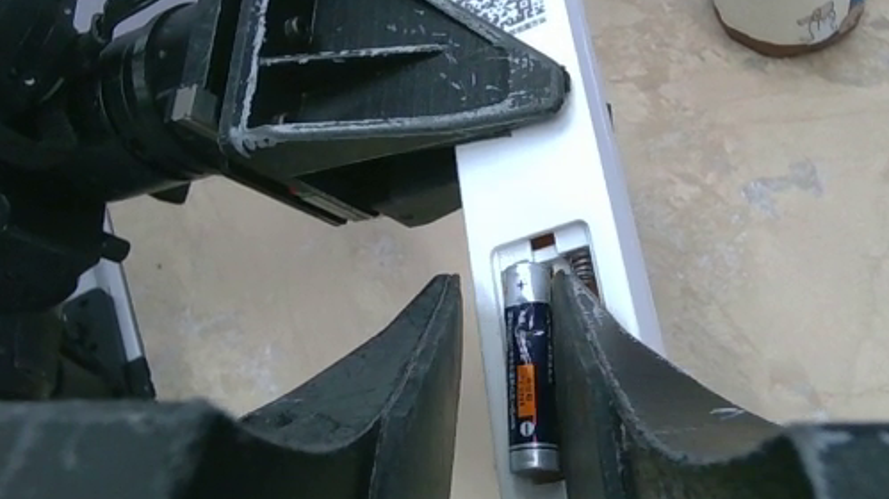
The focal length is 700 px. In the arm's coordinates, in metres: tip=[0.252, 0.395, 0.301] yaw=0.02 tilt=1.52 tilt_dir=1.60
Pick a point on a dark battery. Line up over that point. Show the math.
Dark battery: pixel (531, 412)
Spot straight below the gripper: (506, 289)
Error right in the image ≈ 0.004 m
Error up in the image ≈ -0.026 m
Image right, in the arm's axes = (cos(yaw), sin(yaw)) = (cos(0.02), sin(0.02)) = (1.000, 0.020)
Image up, in the arm's axes = (-sin(yaw), cos(yaw)) = (-0.020, 1.000)
Move = error right · image right + error up · image up = 0.004 · (1.000, 0.020) + (-0.026) · (-0.020, 1.000) = (0.005, -0.026) m
Goal = tip + move = (0.252, 0.395) + (0.005, -0.026) = (0.257, 0.369) m
Length of the move = √(0.005² + (-0.026)²) = 0.026 m
Lined up before moving (within 0.02 m)? 0.026 ≥ 0.02, so no
